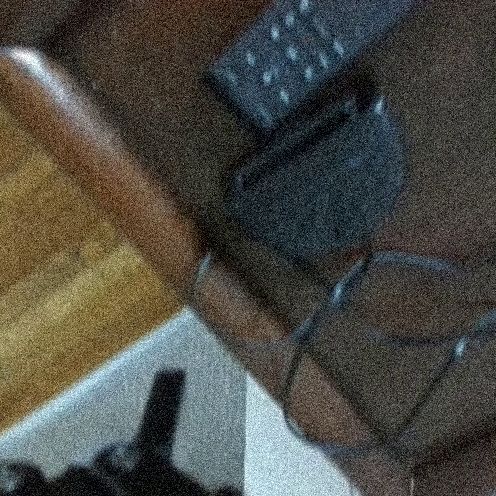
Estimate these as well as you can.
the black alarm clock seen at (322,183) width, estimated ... 8.9 centimetres.
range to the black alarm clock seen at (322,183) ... 33.0 centimetres.
